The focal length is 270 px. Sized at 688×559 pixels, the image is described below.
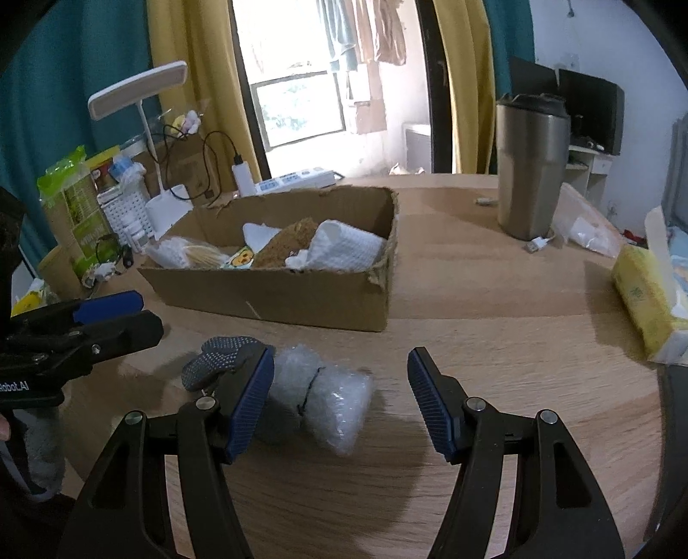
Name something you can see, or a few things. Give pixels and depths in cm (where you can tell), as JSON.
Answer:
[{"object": "yellow tissue pack", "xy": [649, 297]}, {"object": "steel tumbler", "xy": [531, 168], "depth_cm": 20.1}]

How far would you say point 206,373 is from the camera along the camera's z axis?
170 millimetres

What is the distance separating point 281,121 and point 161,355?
235.2 centimetres

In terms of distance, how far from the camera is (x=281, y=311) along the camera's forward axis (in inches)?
8.30

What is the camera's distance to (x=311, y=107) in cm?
198.4

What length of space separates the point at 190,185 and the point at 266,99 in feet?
6.39

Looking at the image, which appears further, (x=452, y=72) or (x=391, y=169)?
(x=391, y=169)

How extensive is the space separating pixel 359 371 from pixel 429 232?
19.2cm

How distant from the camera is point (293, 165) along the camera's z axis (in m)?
2.25

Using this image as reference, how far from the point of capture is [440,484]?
10.9 centimetres

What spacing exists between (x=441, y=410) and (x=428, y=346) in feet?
0.38

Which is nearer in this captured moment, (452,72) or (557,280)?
(557,280)

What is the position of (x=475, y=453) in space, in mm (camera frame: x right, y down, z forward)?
(36, 46, 53)

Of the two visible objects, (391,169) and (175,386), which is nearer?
(175,386)

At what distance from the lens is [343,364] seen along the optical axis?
0.614 ft

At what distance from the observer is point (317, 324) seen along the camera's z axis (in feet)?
0.70

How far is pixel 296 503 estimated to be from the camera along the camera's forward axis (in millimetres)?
113

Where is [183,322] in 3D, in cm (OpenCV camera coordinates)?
(-16.9, 4.5, 24.8)
